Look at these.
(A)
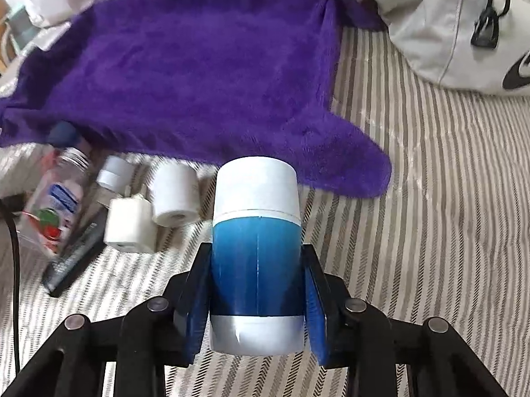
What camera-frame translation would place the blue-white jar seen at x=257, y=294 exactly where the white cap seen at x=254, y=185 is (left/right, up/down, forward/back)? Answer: 0.1cm left, 3.7cm up, 1.9cm forward.
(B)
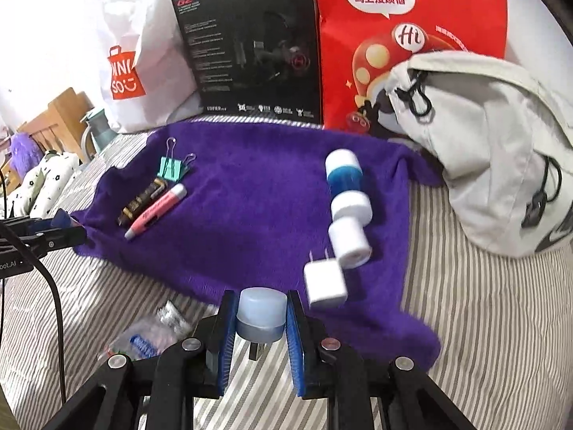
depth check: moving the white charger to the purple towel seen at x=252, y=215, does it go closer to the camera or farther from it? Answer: Farther.
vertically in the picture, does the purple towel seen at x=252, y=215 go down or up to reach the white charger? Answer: Down.
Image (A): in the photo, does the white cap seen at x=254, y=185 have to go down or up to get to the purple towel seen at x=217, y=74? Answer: Up.
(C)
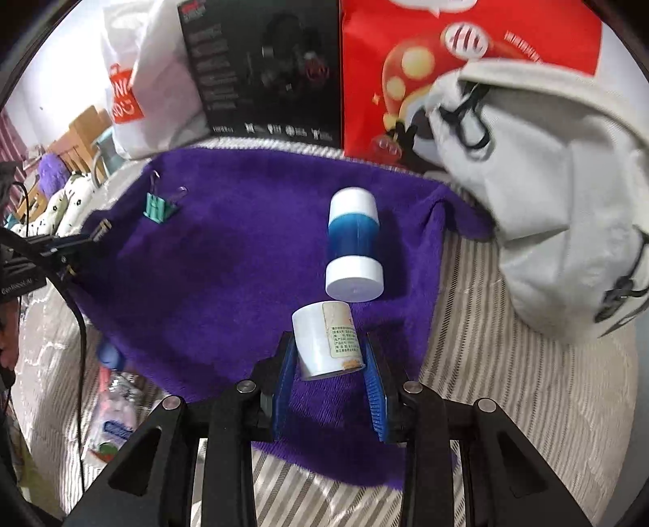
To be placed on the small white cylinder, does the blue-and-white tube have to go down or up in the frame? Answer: Down.
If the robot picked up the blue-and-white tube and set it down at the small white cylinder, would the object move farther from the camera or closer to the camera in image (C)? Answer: Closer.
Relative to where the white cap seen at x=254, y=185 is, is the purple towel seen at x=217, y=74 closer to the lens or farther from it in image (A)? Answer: Farther.
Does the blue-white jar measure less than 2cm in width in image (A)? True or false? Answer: False.
